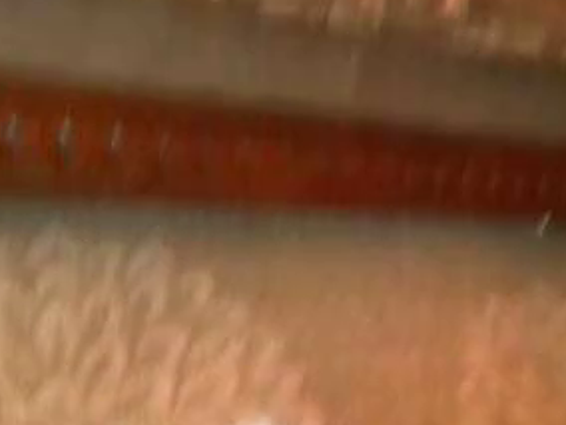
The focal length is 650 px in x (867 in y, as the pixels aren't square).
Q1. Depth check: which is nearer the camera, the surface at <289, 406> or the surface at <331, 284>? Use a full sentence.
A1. When the surface at <289, 406> and the surface at <331, 284> are compared by distance to the camera, the closer is the surface at <289, 406>.

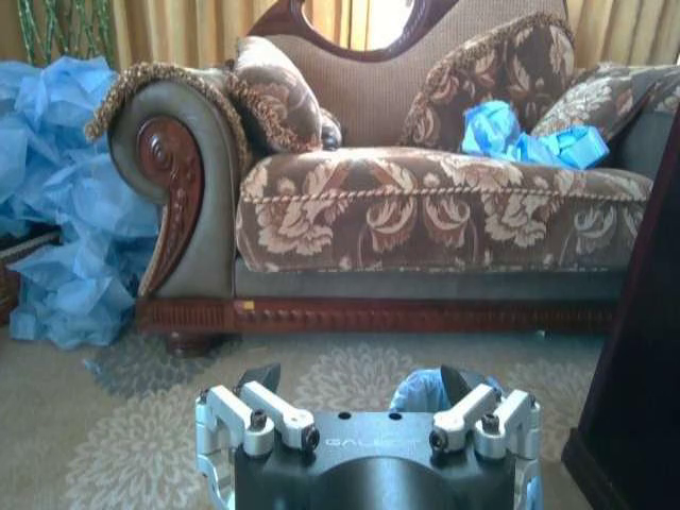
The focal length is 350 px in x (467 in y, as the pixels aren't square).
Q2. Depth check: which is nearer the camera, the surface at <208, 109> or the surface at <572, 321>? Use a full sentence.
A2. When the surface at <208, 109> and the surface at <572, 321> are compared by distance to the camera, the closer is the surface at <208, 109>.

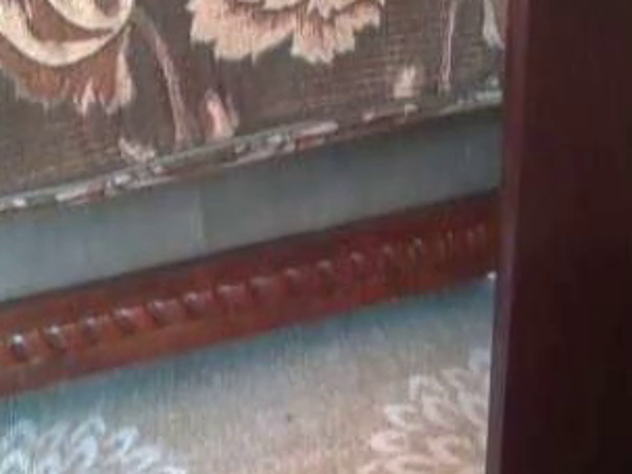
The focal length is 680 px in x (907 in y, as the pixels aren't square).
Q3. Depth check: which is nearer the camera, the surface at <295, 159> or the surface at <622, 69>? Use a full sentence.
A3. When the surface at <295, 159> and the surface at <622, 69> are compared by distance to the camera, the closer is the surface at <622, 69>.

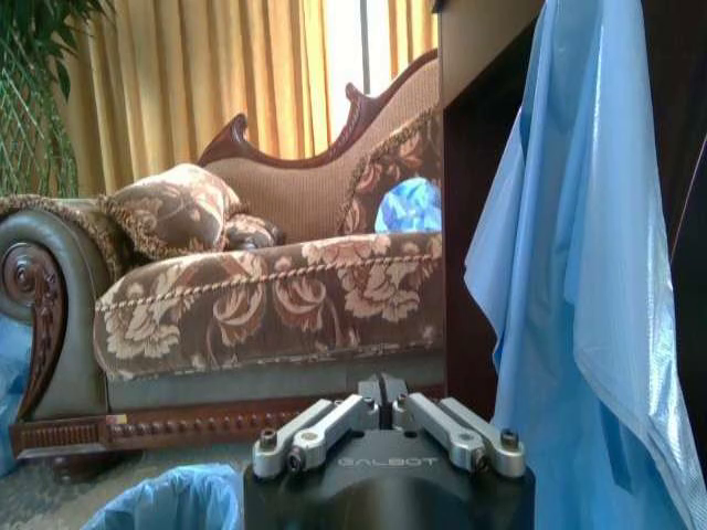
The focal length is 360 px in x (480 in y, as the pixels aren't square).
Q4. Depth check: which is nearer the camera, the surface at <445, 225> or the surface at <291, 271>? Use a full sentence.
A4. When the surface at <445, 225> and the surface at <291, 271> are compared by distance to the camera, the closer is the surface at <445, 225>.

